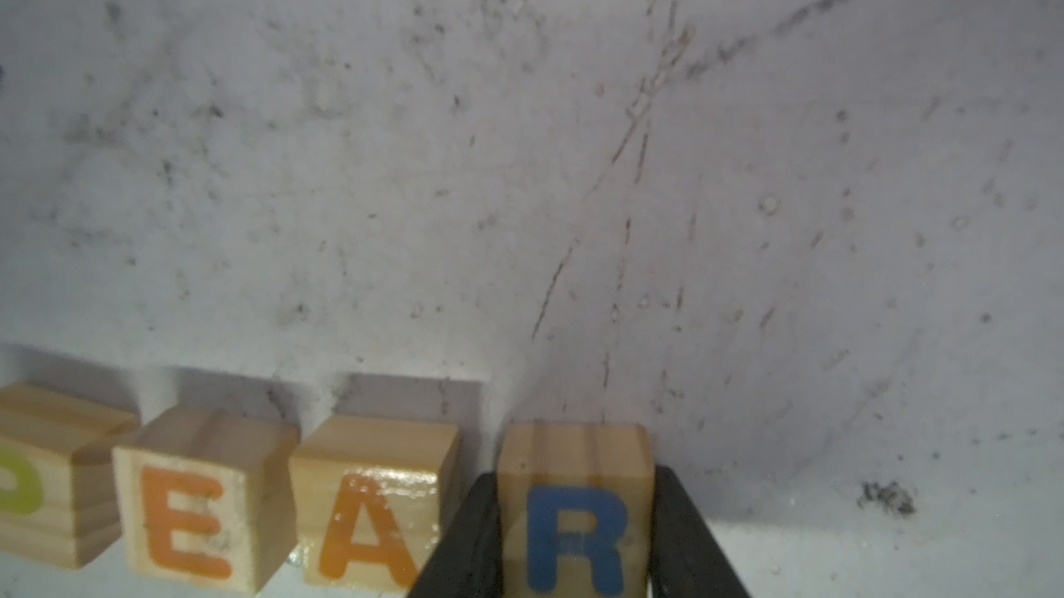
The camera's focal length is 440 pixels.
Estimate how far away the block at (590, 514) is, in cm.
8.5
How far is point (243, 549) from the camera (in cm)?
9.1
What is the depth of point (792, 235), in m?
0.083
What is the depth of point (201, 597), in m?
0.114
